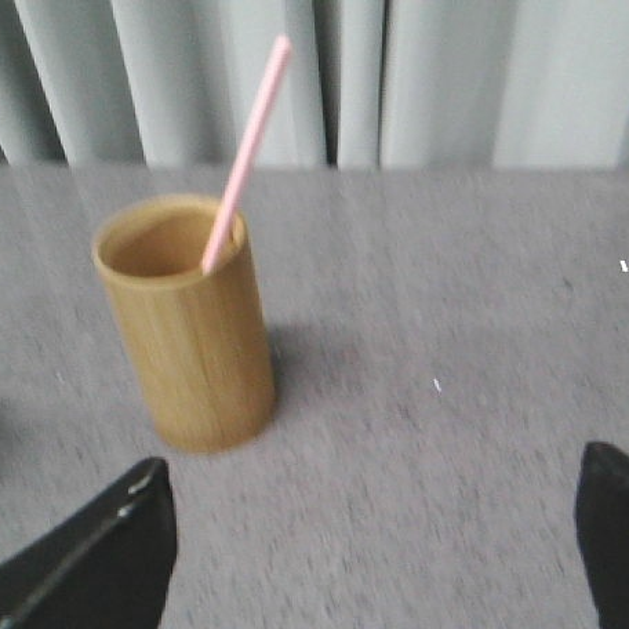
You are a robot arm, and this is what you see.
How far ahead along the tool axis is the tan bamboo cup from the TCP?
About 22.3 centimetres.
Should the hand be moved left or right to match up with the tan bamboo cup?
Left, that's it.
